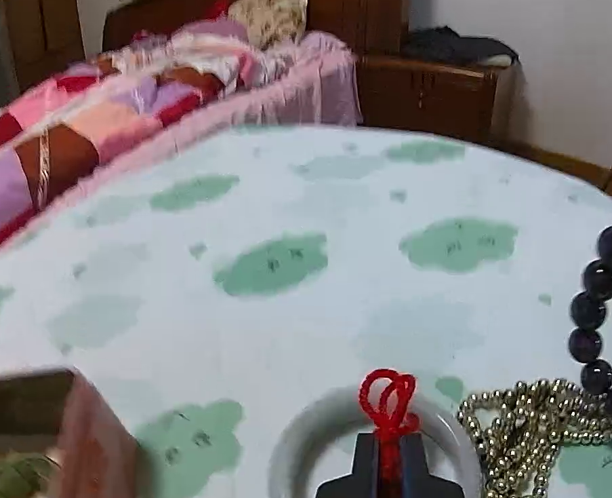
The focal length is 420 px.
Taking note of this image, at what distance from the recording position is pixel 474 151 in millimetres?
315

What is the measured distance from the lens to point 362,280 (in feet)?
0.693

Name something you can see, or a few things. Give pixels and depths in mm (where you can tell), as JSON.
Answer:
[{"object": "white bangle", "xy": [281, 470]}, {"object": "dark purple bead bracelet", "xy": [586, 339]}, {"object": "open pink tin", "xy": [89, 481], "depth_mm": 107}, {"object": "red knotted cord", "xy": [386, 397]}, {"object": "cloud-print tablecloth", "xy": [270, 263], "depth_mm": 232}]

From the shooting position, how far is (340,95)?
143.2cm

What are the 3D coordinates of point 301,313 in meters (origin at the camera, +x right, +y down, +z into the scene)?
(-0.002, 0.031, 0.199)

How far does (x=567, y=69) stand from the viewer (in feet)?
4.410

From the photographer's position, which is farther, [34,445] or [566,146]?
[566,146]

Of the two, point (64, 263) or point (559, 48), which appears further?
point (559, 48)

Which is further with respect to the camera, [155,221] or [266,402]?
[155,221]

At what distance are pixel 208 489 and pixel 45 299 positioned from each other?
184 millimetres

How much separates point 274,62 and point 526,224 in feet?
4.040

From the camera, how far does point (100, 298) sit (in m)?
0.232

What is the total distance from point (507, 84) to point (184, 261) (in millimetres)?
1521

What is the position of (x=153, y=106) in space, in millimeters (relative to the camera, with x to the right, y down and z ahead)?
(-412, -391, 1019)

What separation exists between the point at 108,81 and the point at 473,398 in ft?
4.412

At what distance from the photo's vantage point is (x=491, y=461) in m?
0.122

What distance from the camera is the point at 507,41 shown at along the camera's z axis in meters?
1.432

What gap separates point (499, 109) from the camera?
136.2 cm
